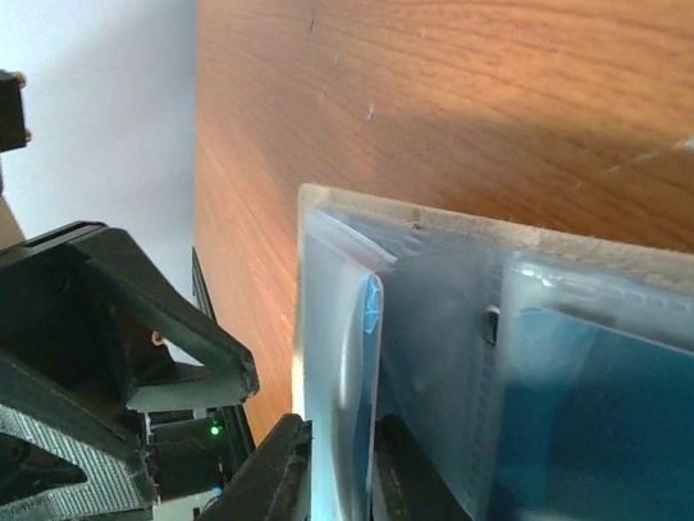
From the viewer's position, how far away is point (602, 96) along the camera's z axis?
0.080 m

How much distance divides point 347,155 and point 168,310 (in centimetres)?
7.8

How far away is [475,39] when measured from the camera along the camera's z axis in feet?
0.352

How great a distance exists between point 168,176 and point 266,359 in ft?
1.280

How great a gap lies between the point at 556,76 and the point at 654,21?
0.73 inches

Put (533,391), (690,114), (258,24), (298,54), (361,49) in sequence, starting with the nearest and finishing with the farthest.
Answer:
(690,114) < (533,391) < (361,49) < (298,54) < (258,24)

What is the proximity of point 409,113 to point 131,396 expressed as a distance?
0.133 metres

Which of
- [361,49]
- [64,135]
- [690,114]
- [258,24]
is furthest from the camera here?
[64,135]

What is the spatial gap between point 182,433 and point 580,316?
0.400 metres

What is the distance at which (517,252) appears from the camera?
9.8cm

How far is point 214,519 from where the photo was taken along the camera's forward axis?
0.056m

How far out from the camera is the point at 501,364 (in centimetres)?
9.9

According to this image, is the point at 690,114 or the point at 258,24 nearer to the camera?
the point at 690,114

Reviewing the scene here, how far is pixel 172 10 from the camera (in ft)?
1.736

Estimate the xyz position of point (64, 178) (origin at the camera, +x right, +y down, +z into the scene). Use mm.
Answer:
(-328, -95, 572)

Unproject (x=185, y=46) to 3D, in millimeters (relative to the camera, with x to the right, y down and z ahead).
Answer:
(-180, -237, 550)

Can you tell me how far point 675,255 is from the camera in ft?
0.232

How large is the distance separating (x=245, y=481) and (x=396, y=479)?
0.066 feet

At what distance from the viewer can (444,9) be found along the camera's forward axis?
11.6 cm

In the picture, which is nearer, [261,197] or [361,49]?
[361,49]

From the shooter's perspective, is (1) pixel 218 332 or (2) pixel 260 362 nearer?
(1) pixel 218 332

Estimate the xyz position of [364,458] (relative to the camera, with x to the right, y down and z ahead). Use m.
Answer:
(0.003, 0.035, 0.087)

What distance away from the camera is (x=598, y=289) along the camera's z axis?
0.081 meters
